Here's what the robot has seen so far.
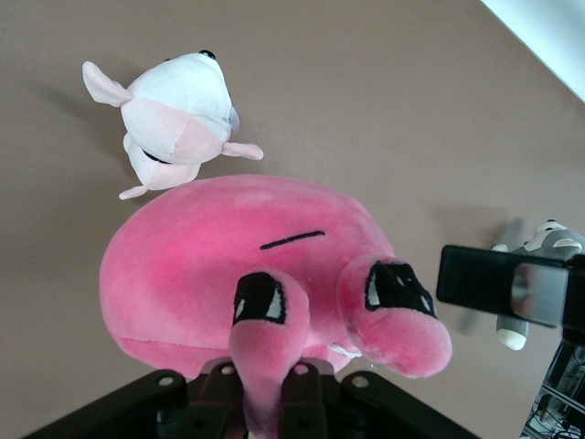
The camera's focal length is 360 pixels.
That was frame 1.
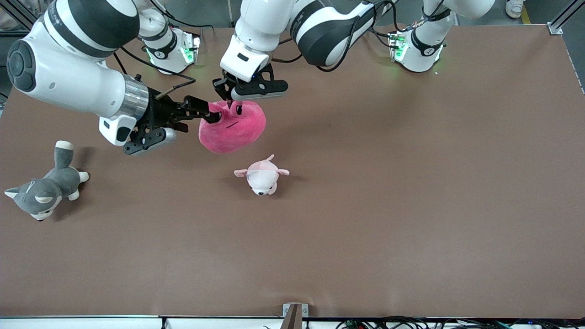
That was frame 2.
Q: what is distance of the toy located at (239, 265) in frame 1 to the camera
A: 166 millimetres.
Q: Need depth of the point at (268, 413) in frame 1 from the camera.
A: 106 millimetres.
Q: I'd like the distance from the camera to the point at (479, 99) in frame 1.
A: 663 millimetres.
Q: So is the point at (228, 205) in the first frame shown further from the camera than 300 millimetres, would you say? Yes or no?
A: No.
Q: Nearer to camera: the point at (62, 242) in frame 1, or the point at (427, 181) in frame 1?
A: The point at (62, 242) in frame 1.
